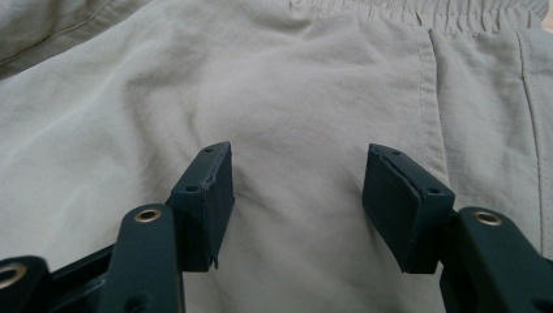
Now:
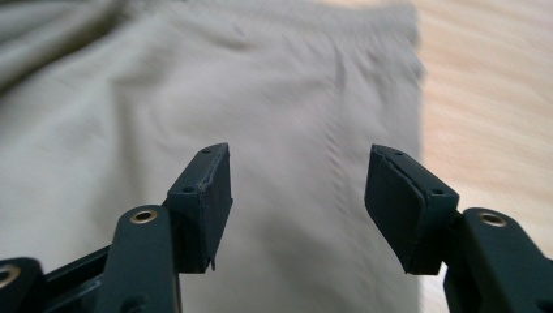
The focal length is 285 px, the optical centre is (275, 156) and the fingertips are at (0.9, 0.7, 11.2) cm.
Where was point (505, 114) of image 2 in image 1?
out of view
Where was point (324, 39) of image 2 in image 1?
[412, 19]
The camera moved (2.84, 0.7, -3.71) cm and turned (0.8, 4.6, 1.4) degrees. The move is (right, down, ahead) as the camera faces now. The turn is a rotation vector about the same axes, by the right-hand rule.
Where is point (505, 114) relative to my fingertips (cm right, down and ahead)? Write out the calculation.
In image 1: out of view, so can't triangulate
Estimated depth ≈ 18.8 cm
Right of the camera = (x - centre x) * depth / focal length = (505 - 275) * 18.8 / 285 = 15.2 cm
Down from the camera = (y - centre y) * depth / focal length = (114 - 156) * 18.8 / 285 = -2.8 cm
Offset = (right, down, depth) - fingertips = (15.2, -2.8, 18.8) - (0.9, 0.7, 11.2) = (14.3, -3.5, 7.6) cm
If I closed now, would that point be between the fingertips? no
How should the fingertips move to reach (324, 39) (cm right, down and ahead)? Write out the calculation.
In image 1: (412, 19)
Lens distortion: small
Without the rotation = (412, 19) rotated by (-0.8, -4.6, -1.4) degrees = (381, 25)
Shift in x = 381 - 324 = 57 px
Pixels from centre = 381 - 275 = 106 px
Depth = (focal length * move right - pixels from centre * move ahead) / shift = (285 * 2.84 - 106 * (-3.71)) / 57 = (809.4 - (-393.26)) / 57 = 1202.66 / 57 = 21.1 cm
Right of the camera = (x - centre x) * depth / focal length = (324 - 275) * 21.1 / 285 = 3.6 cm
Down from the camera = (y - centre y) * depth / focal length = (39 - 156) * 21.1 / 285 = -8.7 cm
Offset = (right, down, depth) - fingertips = (3.6, -8.7, 21.1) - (0.9, 0.7, 11.2) = (2.7, -9.4, 9.9) cm
If I closed now, would that point be between the fingertips? no
